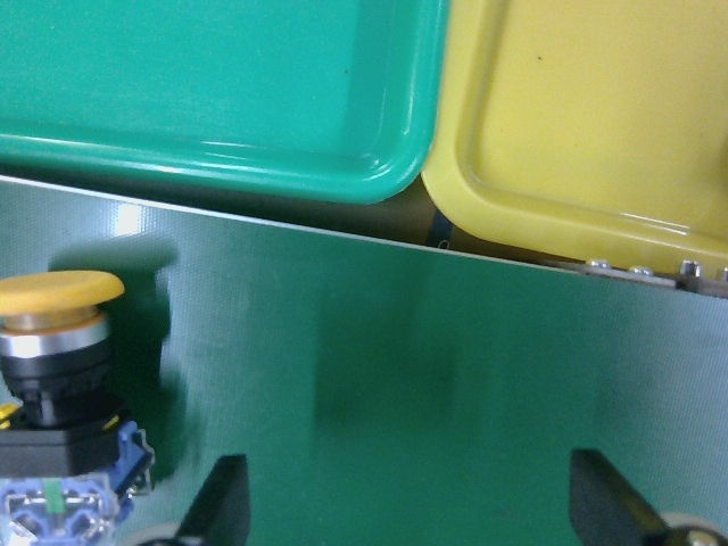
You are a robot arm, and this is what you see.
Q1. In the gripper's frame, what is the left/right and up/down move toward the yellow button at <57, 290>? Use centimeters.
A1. To line the gripper up with the yellow button at <57, 290>, it should move 9.6 cm left and 5.5 cm up.

